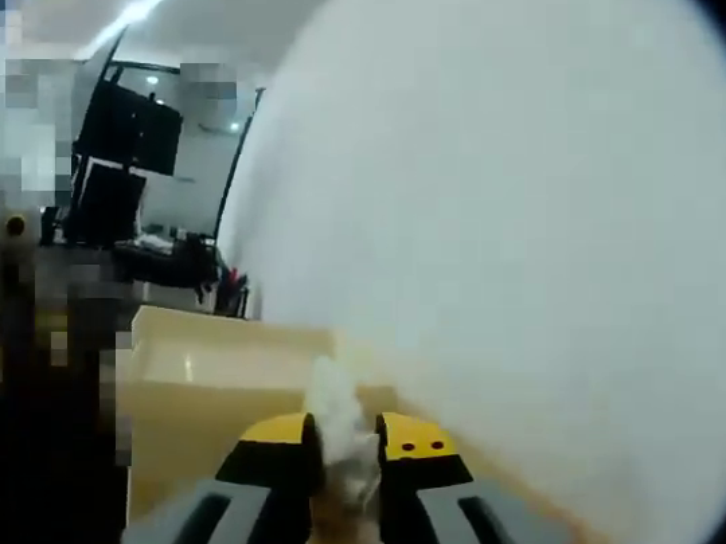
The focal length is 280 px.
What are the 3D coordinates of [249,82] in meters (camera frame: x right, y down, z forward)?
(-1.073, -1.866, 2.160)

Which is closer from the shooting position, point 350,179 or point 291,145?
point 350,179

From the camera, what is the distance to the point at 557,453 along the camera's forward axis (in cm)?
10.7

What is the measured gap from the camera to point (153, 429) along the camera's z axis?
12.4cm

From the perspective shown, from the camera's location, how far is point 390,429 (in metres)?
0.097

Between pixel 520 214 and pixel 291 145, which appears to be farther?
pixel 291 145

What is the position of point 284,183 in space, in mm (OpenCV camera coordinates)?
(-200, -230, 687)

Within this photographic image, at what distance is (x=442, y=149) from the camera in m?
0.236

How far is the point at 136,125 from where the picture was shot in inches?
31.75

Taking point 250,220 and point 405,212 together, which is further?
point 250,220

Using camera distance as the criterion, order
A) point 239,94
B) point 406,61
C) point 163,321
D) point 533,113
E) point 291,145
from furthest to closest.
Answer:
1. point 239,94
2. point 291,145
3. point 406,61
4. point 163,321
5. point 533,113

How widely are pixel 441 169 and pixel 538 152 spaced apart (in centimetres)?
9.5

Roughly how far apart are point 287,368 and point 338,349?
0.096 m

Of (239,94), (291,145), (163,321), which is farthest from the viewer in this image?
(239,94)

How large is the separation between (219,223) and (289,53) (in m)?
1.611

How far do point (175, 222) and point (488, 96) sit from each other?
8.974 ft

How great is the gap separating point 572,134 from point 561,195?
0.147 ft

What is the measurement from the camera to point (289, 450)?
73 mm

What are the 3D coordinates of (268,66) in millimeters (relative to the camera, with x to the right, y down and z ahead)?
(-803, -1831, 1927)

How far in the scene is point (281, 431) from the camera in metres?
0.085

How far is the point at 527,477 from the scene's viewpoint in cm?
11.4

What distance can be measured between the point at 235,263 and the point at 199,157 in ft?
5.843

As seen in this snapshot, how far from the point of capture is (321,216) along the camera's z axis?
43.5 cm
